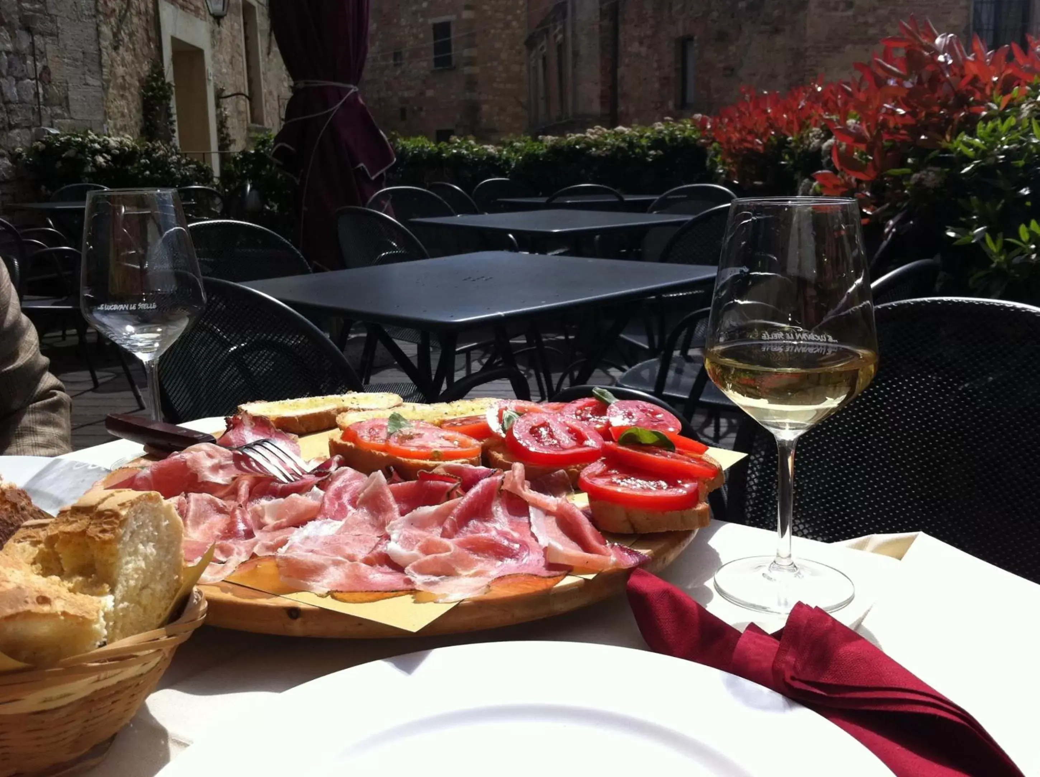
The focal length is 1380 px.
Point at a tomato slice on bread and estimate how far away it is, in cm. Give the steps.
Pixel: (639, 488)
Opposite edges: (578, 477), (699, 497)
Size in pixels = sqrt((699 - 578)^2 + (497 - 477)^2) = 123 px
Actual size: about 7.2 cm
Distance from the camera = focal length * actual size / size in pixels = 1380 * 7.2 / 123 = 80.8 cm
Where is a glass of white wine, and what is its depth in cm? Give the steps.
Pixel: (792, 359)
Opposite edges: (782, 612), (795, 200)
Size in pixels = sqrt((795 - 782)^2 + (612 - 200)^2) = 412 px
Actual size: about 22.6 cm
Distance from the camera = focal length * actual size / size in pixels = 1380 * 22.6 / 412 = 75.7 cm
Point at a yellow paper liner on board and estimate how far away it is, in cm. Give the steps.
Pixel: (403, 604)
Opposite edges: (229, 579), (745, 454)
Size in pixels = sqrt((745 - 229)^2 + (579 - 454)^2) = 531 px
Actual size: about 27.7 cm
Distance from the camera = focal length * actual size / size in pixels = 1380 * 27.7 / 531 = 72.0 cm
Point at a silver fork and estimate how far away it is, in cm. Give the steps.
Pixel: (275, 460)
Opposite edges: (239, 445), (307, 474)
Size in pixels = sqrt((307 - 239)^2 + (474 - 445)^2) = 74 px
Actual size: about 4.6 cm
Distance from the camera = focal length * actual size / size in pixels = 1380 * 4.6 / 74 = 85.8 cm
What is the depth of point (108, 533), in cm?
63.1
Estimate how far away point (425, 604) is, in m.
0.719
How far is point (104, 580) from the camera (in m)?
0.629
